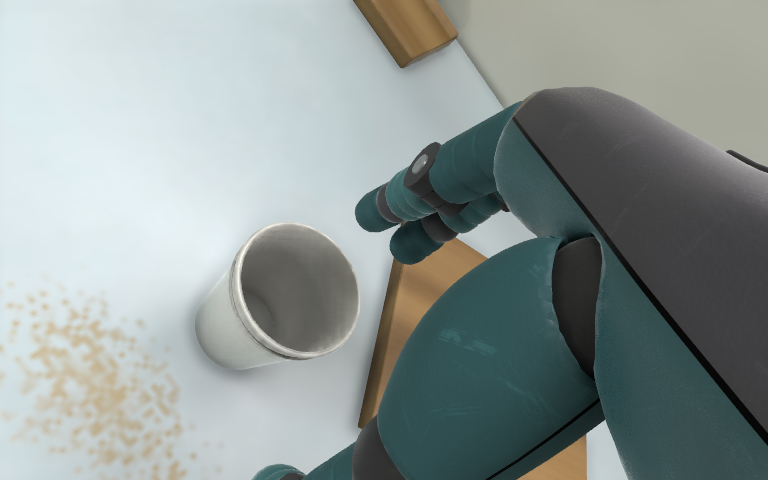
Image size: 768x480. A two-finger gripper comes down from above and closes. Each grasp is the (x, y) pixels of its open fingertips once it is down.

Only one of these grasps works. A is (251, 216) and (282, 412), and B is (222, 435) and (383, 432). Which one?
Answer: A

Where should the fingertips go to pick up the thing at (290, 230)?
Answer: [[216, 230], [313, 388]]

